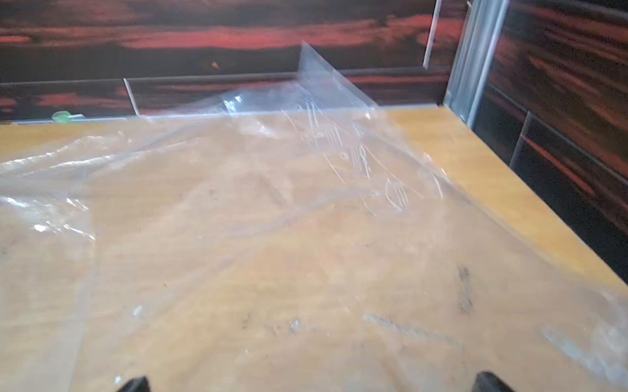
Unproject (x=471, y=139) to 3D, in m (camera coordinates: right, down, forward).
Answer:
(0.203, -0.069, 0.448)

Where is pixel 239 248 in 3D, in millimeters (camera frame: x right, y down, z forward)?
(-63, 41, 279)

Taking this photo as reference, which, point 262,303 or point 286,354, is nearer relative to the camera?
point 286,354

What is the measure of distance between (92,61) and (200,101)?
0.151m

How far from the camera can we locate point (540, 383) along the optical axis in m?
0.200

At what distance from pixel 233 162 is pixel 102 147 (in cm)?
17.3

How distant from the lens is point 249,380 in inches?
7.67

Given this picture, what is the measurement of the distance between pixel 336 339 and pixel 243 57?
0.396 meters

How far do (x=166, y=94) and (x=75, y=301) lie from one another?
1.126 feet

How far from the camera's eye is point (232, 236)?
0.947ft

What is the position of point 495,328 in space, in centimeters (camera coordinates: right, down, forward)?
(12.0, 8.3, 22.8)

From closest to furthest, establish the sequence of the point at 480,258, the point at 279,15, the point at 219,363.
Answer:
the point at 219,363
the point at 480,258
the point at 279,15

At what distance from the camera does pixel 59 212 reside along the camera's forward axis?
1.014ft

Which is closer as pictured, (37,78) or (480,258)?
(480,258)

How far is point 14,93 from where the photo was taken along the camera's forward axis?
1.539ft

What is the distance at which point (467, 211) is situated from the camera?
1.075 ft

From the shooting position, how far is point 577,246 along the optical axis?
296 mm

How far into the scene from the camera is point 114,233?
29.0 cm

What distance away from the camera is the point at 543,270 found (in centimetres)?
27.1

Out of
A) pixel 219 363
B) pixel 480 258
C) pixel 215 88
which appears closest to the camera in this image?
pixel 219 363

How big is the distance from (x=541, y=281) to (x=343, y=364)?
6.64 inches

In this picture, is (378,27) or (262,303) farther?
(378,27)

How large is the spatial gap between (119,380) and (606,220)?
0.424 meters
